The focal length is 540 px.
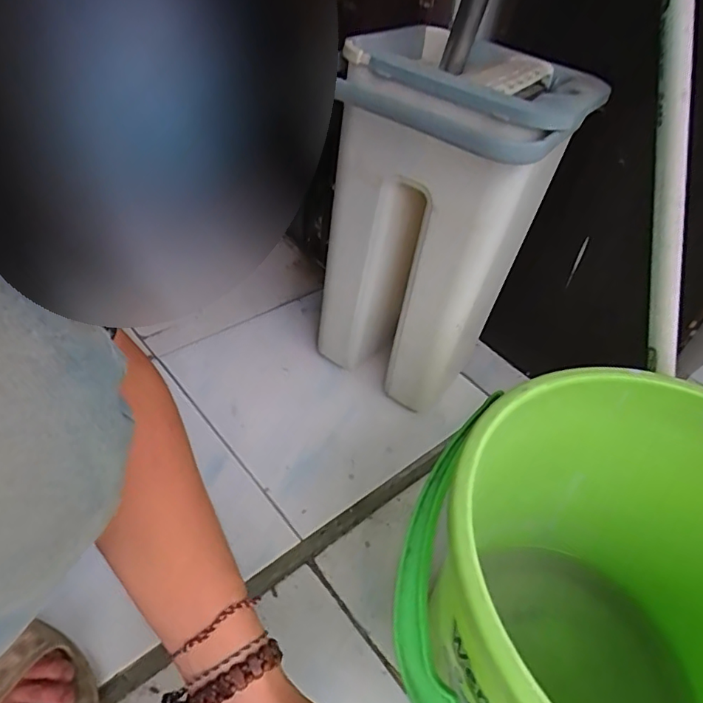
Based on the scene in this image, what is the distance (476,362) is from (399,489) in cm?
31.7

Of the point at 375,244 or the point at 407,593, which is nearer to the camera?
the point at 407,593

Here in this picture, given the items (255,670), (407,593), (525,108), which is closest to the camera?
(255,670)

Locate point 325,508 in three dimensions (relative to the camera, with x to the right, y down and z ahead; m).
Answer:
(-0.026, 0.157, 0.542)

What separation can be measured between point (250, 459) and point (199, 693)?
29.9 cm

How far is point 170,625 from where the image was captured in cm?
29.8

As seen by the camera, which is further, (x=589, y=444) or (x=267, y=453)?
(x=267, y=453)

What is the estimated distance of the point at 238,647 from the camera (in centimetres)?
28.8

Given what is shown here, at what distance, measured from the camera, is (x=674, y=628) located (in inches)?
18.01

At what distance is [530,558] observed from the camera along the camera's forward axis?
0.55m

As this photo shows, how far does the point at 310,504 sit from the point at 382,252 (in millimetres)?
268

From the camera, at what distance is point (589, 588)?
0.51m

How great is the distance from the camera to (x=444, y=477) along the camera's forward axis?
0.39m

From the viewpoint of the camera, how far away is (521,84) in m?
0.49

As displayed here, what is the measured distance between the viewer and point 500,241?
0.50 m

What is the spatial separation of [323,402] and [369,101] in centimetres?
33.8

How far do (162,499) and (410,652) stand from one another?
0.625 ft

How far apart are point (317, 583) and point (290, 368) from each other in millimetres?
265

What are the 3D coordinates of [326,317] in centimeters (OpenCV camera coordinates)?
(-3.0, -4.2, 65.4)

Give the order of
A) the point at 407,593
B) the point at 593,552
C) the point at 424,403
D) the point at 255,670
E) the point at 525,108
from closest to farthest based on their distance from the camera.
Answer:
the point at 255,670
the point at 407,593
the point at 525,108
the point at 593,552
the point at 424,403

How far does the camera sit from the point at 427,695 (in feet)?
1.12

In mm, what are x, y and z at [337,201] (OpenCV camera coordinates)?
(-15, -154, 558)

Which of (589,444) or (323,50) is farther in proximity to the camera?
(323,50)
